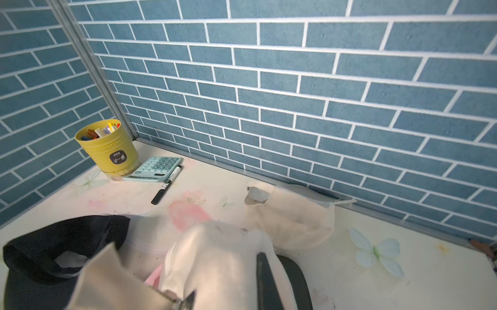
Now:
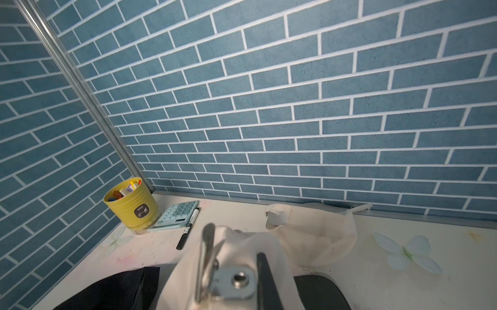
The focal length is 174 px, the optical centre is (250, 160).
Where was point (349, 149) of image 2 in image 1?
[349, 139]
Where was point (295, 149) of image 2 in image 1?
[292, 127]
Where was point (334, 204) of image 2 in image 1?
[319, 190]
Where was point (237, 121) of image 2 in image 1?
[234, 80]
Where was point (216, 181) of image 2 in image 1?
[204, 142]
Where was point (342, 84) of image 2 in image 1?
[362, 62]
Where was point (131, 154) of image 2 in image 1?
[113, 91]
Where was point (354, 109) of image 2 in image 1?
[367, 95]
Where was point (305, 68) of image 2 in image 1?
[325, 30]
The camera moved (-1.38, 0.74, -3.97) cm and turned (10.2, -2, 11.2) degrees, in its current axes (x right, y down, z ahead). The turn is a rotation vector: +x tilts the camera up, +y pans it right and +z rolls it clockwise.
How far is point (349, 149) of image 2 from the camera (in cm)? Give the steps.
Match in image 1: (349, 139)
Lens distortion: small
Without the rotation = (349, 139) rotated by (-10.2, 2, -11.2) degrees = (353, 150)
Shift in x = 353 - 349 = 4 px, too small to triangulate
Estimated depth ≈ 43.8 cm
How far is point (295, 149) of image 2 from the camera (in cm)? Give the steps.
Match in image 1: (292, 127)
Lens distortion: small
Without the rotation = (292, 127) rotated by (-10.2, 2, -11.2) degrees = (293, 150)
Shift in x = 293 - 295 = -2 px, too small to triangulate
Estimated depth ≈ 49.0 cm
